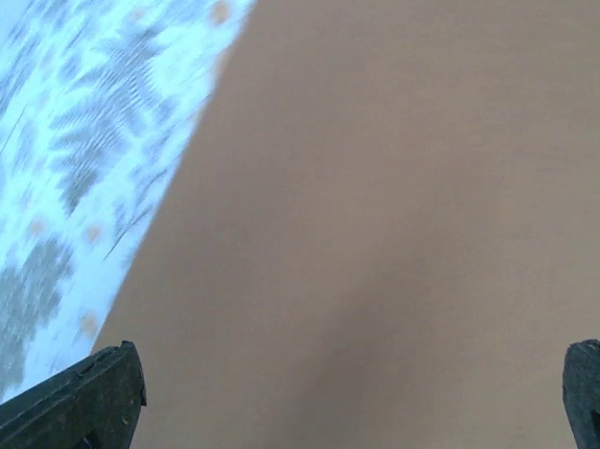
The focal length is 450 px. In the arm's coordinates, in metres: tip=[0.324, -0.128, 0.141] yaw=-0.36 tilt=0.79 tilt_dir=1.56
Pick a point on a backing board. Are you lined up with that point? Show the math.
Backing board: at (440, 186)
Spot straight below the gripper: (445, 354)
Gap right in the image ≈ 0.004 m
Gap up in the image ≈ 0.084 m
Image right, in the arm's axes = (cos(yaw), sin(yaw)) = (cos(-0.36), sin(-0.36)) = (0.936, -0.352)
Image up, in the arm's axes = (-sin(yaw), cos(yaw)) = (0.352, 0.936)
Move = gap right × image right + gap up × image up = 0.004 × (0.936, -0.352) + 0.084 × (0.352, 0.936) = (0.033, 0.077) m
New position = tip + move = (0.324, -0.128) + (0.033, 0.077) = (0.357, -0.051) m
Distance to move = √(0.033² + 0.077²) = 0.084 m
Lined up (within 0.02 m)? 0.084 ≥ 0.02, so no
